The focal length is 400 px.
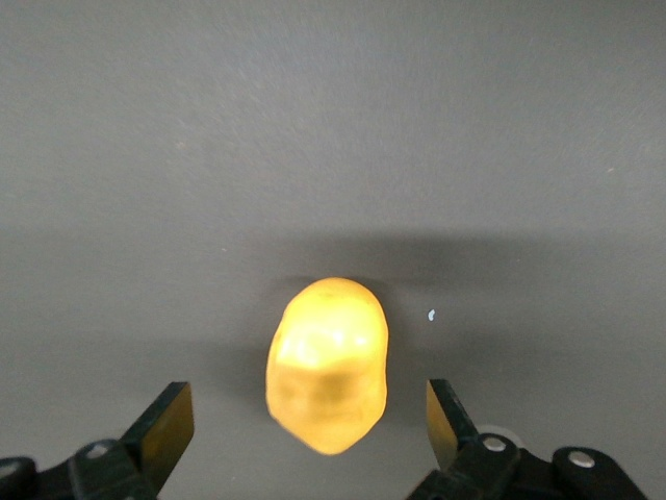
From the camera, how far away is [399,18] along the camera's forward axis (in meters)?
0.207

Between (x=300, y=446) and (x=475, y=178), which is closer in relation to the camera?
(x=475, y=178)

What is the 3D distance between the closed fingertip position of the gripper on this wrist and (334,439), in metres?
0.034

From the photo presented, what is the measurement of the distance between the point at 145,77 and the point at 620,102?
25.4 cm

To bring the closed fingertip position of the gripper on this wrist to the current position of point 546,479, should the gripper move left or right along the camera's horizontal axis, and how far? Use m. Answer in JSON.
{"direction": "right", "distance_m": 0.063}

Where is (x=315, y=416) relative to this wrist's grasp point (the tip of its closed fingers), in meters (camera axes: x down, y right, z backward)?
(0.011, 0.001, -0.019)

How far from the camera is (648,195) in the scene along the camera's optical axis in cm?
22.0

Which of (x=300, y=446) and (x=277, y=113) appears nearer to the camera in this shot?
(x=277, y=113)

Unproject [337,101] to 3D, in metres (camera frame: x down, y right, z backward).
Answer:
(-0.082, 0.001, -0.215)

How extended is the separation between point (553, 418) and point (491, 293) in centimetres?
8.9

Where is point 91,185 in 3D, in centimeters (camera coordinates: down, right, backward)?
(-3.9, -13.8, -22.5)

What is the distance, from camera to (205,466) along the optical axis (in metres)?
0.255

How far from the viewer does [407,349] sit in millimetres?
238

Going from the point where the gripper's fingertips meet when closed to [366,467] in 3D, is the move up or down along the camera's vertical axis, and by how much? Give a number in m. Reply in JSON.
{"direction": "down", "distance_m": 0.071}

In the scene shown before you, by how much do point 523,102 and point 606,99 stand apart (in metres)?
0.043

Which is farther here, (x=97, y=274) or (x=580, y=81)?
(x=97, y=274)

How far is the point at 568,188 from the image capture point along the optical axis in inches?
8.66

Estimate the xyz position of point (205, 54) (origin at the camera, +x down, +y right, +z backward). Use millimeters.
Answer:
(-106, -69, -212)

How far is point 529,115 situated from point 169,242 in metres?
0.210

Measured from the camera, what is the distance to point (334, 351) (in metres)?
0.182

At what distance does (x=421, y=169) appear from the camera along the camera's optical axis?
0.722 feet

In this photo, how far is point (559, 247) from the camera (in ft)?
0.741

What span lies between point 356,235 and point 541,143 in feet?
0.367

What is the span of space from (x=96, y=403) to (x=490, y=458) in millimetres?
243

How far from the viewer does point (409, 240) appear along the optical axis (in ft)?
0.744
